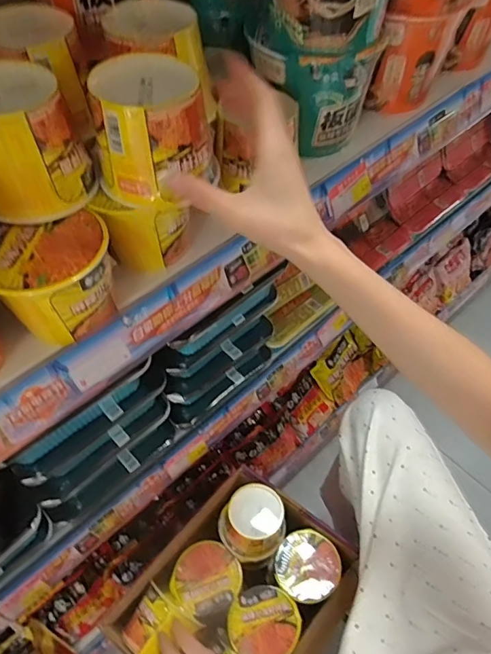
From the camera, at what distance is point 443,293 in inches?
50.53

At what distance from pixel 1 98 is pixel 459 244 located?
4.071ft

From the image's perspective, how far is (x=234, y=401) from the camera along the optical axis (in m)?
0.692

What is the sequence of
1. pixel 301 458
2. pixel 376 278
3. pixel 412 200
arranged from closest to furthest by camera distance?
1. pixel 376 278
2. pixel 412 200
3. pixel 301 458

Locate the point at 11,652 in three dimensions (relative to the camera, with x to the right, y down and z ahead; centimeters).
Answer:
(-37.7, 52.4, 70.5)

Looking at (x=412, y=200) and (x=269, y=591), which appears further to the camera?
(x=412, y=200)

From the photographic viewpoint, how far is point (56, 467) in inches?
19.47

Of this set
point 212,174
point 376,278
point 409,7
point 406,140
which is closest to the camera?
point 376,278

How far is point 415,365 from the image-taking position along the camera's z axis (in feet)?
1.181

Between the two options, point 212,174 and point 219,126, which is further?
point 219,126

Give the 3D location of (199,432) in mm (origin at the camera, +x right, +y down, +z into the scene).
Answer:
(-67, 158, 664)

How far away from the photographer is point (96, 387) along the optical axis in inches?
16.22

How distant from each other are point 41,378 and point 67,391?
0.085 ft

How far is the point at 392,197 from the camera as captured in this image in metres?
0.867

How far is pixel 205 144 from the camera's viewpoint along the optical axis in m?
0.377

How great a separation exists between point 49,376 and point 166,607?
0.389 m

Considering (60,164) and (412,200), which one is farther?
(412,200)

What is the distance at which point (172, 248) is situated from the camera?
43.9 cm

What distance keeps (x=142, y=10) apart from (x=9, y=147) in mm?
208

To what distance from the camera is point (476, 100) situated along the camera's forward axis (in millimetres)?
672

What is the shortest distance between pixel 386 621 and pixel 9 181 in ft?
1.941

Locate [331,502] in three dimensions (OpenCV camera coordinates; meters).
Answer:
(0.180, 0.370, 0.921)

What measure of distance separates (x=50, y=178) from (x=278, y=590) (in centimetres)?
59.8
